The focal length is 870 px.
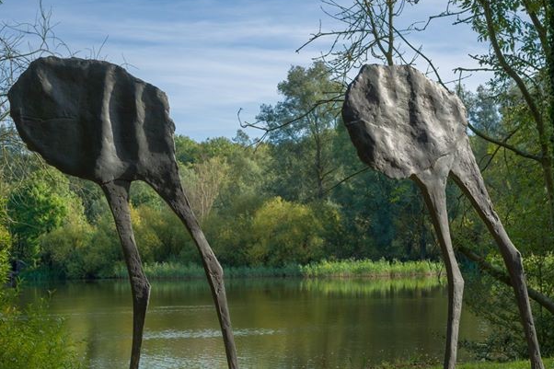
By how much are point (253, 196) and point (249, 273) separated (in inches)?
170

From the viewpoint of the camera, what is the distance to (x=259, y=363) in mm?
16091

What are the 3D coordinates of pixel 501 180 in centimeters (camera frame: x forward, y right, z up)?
(2012, 518, 8)

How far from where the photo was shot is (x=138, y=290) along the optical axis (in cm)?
721

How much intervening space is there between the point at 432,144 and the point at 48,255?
40.9 metres

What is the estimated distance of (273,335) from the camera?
797 inches

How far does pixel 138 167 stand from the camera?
7.34m

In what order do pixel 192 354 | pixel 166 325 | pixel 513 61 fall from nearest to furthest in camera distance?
pixel 513 61, pixel 192 354, pixel 166 325

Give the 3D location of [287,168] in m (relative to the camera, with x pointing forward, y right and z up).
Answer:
(46.32, 0.56, 0.82)

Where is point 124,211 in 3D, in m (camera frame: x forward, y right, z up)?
(7.25, -1.26, -0.22)

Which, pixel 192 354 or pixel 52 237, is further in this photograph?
pixel 52 237

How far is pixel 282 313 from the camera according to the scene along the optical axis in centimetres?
2539

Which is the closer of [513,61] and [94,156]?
[94,156]

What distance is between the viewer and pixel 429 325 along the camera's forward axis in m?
21.2

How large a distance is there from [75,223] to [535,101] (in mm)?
32358

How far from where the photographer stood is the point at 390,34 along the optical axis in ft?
44.5

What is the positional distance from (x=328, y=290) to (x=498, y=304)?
1949 centimetres

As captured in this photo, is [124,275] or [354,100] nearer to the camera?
[354,100]

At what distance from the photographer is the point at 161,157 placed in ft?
24.5

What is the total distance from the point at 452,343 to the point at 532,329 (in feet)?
3.46

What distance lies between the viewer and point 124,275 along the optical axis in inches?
1772

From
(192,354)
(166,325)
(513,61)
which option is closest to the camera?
(513,61)

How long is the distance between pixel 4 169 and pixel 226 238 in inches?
1303
